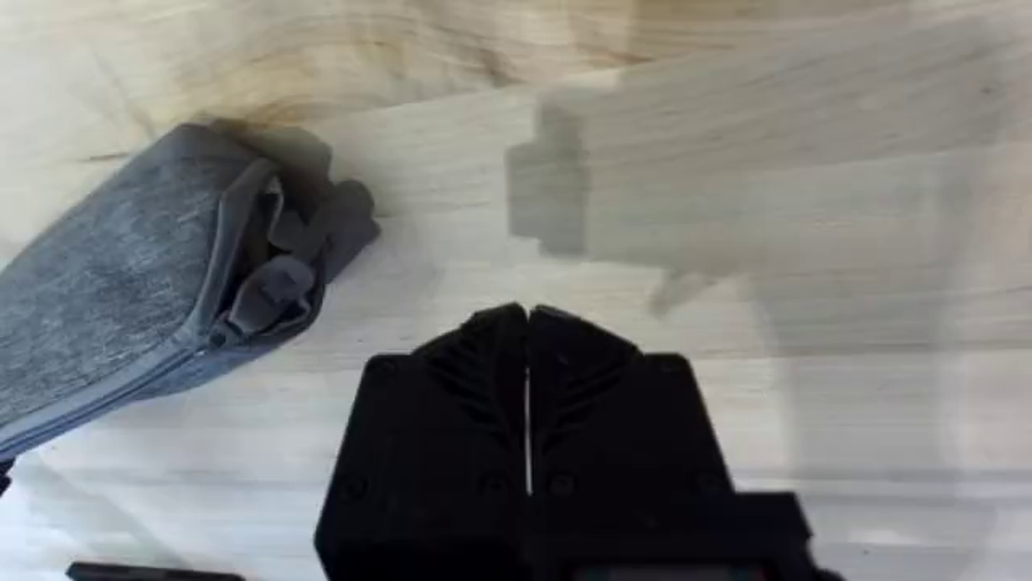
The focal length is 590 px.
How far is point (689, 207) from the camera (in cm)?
22.3
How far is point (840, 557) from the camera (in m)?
0.342
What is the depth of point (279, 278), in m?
0.221
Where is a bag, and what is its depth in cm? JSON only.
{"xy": [170, 280], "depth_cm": 19.9}
